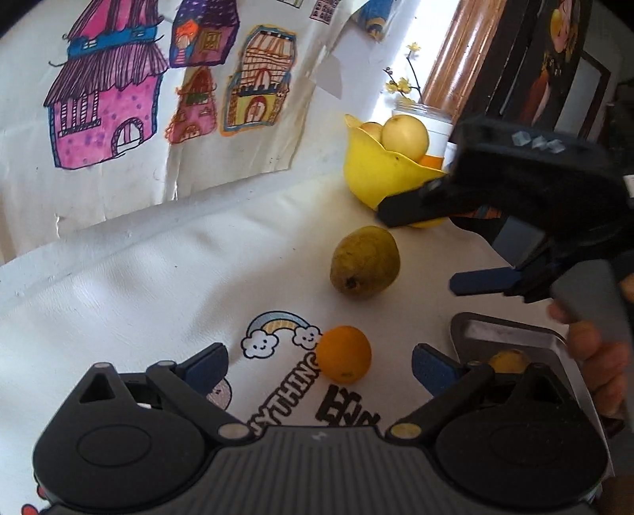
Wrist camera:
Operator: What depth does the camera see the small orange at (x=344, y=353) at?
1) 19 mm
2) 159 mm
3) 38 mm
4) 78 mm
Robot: 2
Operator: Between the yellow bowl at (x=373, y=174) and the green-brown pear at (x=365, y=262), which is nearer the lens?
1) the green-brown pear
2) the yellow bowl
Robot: 1
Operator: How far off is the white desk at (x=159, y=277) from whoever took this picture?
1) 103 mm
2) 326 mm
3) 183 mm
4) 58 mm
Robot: 3
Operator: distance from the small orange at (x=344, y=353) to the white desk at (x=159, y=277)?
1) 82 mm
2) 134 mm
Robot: 2
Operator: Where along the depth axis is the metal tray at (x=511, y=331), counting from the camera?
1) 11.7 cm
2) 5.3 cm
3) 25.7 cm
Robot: 3
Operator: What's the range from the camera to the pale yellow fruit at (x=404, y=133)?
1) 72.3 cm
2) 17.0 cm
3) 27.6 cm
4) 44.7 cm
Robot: 3
